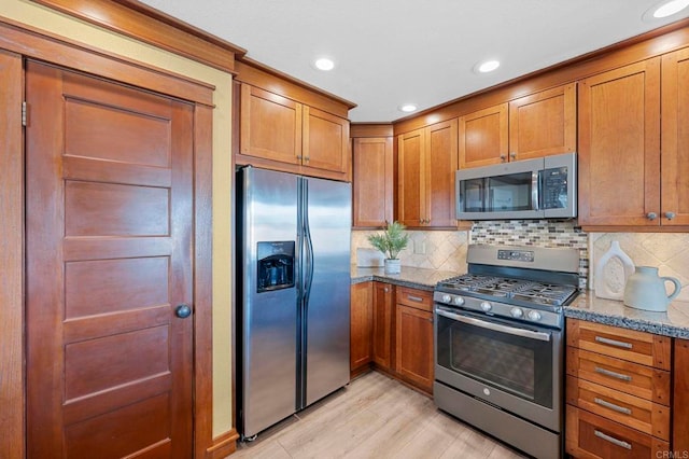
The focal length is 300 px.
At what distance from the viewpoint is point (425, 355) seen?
2449 millimetres

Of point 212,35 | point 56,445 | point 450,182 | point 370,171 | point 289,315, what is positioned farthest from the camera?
point 370,171

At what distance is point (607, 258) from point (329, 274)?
187cm

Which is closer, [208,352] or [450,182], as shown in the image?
[208,352]

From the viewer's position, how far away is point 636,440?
59.2 inches

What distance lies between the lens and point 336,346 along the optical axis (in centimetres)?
243

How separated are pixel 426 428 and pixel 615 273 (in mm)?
1686

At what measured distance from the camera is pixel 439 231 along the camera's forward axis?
10.1ft

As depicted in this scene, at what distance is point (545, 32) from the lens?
5.50ft

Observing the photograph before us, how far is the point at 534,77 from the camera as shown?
85.2 inches

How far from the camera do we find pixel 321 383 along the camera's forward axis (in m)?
2.35

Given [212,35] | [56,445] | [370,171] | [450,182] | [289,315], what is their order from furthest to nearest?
[370,171] → [450,182] → [289,315] → [212,35] → [56,445]

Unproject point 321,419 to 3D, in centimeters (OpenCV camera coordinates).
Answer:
(-17, 140, 220)

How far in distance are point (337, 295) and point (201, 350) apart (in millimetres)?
1041

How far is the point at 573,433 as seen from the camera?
169 centimetres

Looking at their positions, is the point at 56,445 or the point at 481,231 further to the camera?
the point at 481,231

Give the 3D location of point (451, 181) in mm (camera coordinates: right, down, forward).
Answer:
(955, -427, 2656)

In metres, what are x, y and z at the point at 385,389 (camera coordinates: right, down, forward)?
(0.36, 1.40, 2.62)

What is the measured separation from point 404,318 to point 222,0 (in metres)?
2.47

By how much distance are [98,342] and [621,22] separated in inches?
124

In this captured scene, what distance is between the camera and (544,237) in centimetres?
237

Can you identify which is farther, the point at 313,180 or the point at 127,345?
the point at 313,180

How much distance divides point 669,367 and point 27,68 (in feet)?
10.6
